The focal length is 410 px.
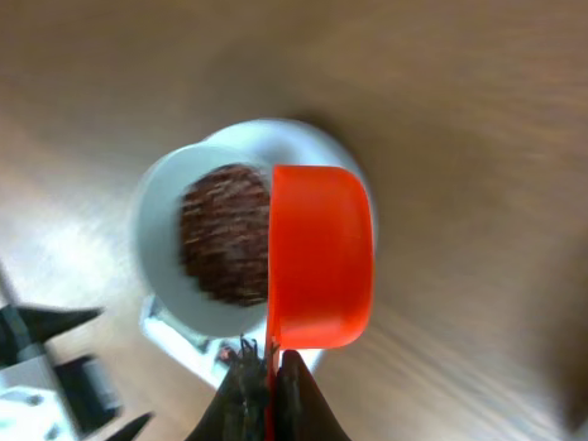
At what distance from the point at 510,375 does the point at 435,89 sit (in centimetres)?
19.1

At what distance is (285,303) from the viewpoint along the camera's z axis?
0.328 ft

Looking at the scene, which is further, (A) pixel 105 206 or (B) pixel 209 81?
(A) pixel 105 206

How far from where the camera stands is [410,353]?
0.292m

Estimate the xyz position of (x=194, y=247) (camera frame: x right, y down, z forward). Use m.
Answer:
(-0.072, 0.019, 0.290)

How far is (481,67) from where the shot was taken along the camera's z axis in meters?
0.258

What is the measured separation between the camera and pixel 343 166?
270mm

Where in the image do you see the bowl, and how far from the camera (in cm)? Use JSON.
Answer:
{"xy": [159, 212], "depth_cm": 27.9}

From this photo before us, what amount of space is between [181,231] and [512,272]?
222 mm

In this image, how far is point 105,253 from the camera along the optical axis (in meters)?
0.397

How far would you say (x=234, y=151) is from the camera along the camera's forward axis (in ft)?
0.859

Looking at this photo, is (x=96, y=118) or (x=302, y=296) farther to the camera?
(x=96, y=118)

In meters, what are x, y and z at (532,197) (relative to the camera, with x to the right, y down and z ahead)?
(0.145, -0.014, 0.254)

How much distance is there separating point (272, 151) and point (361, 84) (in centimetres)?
7.8

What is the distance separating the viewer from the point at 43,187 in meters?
0.423

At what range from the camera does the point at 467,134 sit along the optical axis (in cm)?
26.4

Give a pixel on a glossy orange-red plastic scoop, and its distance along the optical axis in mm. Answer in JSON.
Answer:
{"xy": [318, 259], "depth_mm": 102}

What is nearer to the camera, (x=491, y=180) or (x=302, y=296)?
(x=302, y=296)

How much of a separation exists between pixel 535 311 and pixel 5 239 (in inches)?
20.57
